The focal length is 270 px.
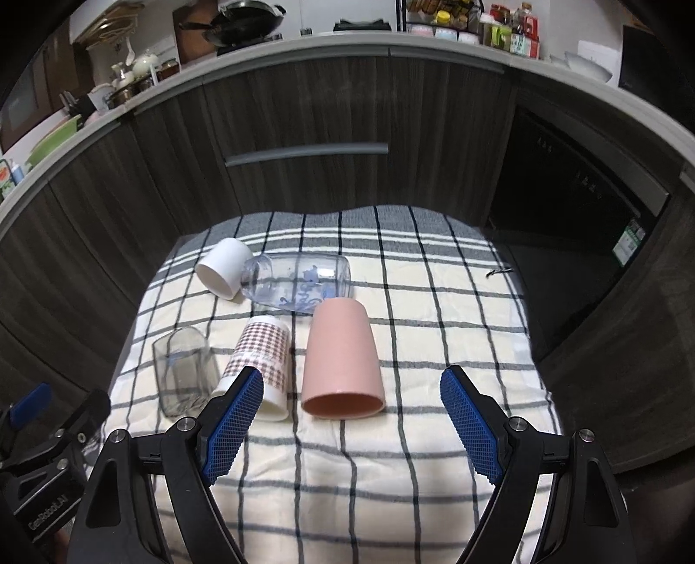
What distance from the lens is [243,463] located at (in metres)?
0.22

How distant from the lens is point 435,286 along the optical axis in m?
0.34

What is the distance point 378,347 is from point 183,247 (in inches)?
15.81

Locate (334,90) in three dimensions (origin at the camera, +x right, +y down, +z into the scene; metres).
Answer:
(-0.052, -0.624, 0.624)

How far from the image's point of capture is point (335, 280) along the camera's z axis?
0.926 feet

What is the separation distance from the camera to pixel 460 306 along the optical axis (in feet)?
1.05

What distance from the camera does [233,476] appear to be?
20.5 centimetres

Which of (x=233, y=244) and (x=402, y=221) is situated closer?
(x=233, y=244)

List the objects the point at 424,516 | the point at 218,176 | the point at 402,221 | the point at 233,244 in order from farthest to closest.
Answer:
the point at 218,176, the point at 402,221, the point at 233,244, the point at 424,516

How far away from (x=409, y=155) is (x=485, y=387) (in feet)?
2.61

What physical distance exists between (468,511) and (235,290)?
0.37m

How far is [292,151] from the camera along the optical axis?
2.623 ft

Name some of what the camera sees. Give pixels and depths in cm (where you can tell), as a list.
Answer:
- pink cup (342, 360): 21.6 cm
- checked paper cup (260, 364)

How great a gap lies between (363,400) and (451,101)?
85.2cm

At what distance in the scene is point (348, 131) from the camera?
74.2 cm

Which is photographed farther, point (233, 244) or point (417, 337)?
point (233, 244)

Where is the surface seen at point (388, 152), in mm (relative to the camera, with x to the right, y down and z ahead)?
(124, -484, 795)

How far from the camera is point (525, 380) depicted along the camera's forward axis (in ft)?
0.83
